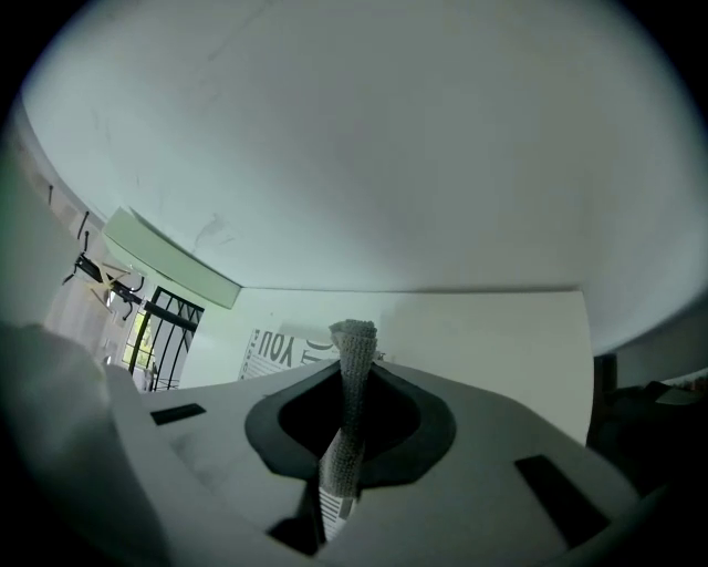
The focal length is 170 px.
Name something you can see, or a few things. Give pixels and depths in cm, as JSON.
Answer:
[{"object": "cloth", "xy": [352, 367], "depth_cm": 9.1}]

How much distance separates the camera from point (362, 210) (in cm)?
8.9

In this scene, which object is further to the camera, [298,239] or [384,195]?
[298,239]

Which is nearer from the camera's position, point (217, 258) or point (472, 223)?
point (472, 223)

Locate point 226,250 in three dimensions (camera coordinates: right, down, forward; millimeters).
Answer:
(-172, -40, 190)

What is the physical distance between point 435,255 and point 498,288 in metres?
0.069

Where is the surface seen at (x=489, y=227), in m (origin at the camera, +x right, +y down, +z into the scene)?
(0.071, -0.028, 0.072)

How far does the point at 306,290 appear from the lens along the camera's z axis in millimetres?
235

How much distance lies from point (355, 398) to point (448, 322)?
0.306 ft

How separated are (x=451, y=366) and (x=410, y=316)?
0.054m

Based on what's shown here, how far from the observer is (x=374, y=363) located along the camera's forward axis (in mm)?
98

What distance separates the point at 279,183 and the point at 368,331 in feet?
0.331

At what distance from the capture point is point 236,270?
0.836ft

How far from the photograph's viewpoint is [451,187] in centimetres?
6.3

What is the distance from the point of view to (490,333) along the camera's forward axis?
0.346 feet

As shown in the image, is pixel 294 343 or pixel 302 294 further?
pixel 302 294

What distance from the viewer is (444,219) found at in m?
0.079

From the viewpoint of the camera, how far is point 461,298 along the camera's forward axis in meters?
0.130
